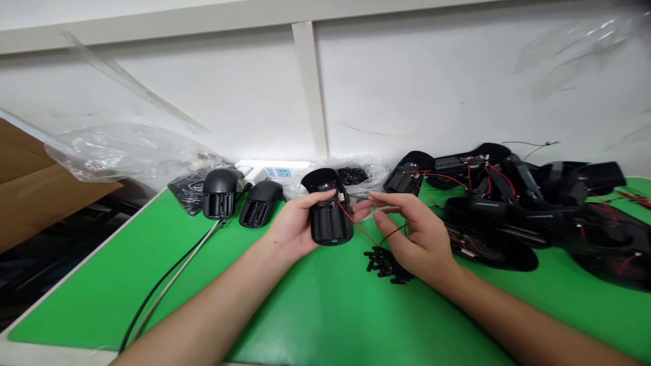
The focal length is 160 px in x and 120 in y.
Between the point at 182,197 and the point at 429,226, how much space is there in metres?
0.444

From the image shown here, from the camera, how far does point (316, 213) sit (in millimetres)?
225

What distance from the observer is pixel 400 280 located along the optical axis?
0.753 feet

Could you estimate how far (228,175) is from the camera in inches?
12.44

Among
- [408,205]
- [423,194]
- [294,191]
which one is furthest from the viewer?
[423,194]

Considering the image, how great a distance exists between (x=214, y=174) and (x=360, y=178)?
0.298 meters

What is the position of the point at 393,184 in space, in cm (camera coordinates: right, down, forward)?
(12.2, 0.3, 30.6)

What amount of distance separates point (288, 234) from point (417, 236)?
0.486 feet

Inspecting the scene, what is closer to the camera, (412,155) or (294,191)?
(294,191)

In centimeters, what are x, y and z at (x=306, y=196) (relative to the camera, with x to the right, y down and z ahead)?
(-3.0, 2.4, 21.1)

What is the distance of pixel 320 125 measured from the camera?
0.297 meters

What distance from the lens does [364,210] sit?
0.731 feet

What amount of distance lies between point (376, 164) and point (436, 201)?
152 mm

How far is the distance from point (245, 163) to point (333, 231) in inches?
12.58

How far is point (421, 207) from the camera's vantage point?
0.188 meters

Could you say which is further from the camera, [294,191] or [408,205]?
[294,191]

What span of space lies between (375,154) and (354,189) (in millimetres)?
148

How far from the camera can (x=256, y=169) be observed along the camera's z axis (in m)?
0.377

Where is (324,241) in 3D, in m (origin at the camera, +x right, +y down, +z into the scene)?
(-0.005, 0.095, 0.198)

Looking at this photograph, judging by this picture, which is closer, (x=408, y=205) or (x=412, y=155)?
(x=408, y=205)

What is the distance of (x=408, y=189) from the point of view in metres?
0.311

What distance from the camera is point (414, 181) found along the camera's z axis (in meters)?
0.322

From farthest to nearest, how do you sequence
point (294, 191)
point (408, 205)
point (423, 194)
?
point (423, 194) > point (294, 191) > point (408, 205)
